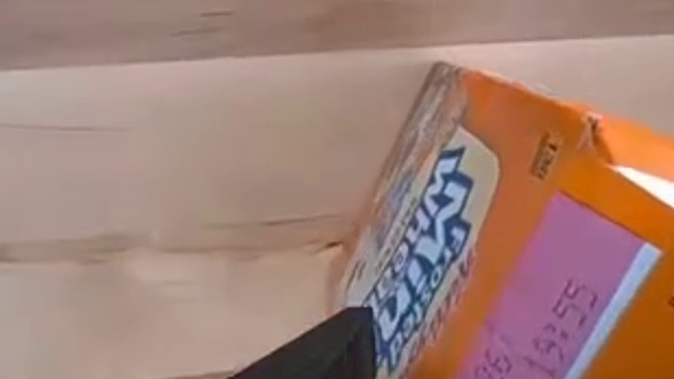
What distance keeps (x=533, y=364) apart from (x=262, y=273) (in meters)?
0.13

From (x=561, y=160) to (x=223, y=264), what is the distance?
0.448 feet

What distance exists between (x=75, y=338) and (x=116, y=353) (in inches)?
0.45

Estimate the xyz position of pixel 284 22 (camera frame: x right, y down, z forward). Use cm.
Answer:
(-1.3, -4.4, 19.3)

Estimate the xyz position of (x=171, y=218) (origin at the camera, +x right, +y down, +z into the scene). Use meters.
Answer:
(-0.043, 0.008, 0.205)

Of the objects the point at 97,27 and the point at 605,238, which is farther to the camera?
the point at 97,27

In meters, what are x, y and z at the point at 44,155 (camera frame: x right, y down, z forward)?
(-0.073, -0.008, 0.201)

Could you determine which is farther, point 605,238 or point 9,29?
point 9,29

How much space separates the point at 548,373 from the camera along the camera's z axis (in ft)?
0.27

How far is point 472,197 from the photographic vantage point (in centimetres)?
11.0

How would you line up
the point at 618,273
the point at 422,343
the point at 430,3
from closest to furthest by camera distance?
the point at 618,273, the point at 422,343, the point at 430,3

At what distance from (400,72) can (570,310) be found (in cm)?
12.4

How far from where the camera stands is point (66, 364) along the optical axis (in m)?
0.21

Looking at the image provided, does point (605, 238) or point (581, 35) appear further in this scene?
point (581, 35)

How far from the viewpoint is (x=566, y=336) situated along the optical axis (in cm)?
8.1

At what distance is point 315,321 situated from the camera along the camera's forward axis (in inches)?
8.35

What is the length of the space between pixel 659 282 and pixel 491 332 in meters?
0.02

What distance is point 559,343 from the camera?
0.269 feet

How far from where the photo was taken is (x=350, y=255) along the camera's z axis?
0.20m

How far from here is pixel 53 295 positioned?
21.0cm

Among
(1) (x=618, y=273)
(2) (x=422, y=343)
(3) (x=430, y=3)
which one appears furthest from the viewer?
(3) (x=430, y=3)

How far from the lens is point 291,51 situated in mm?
195
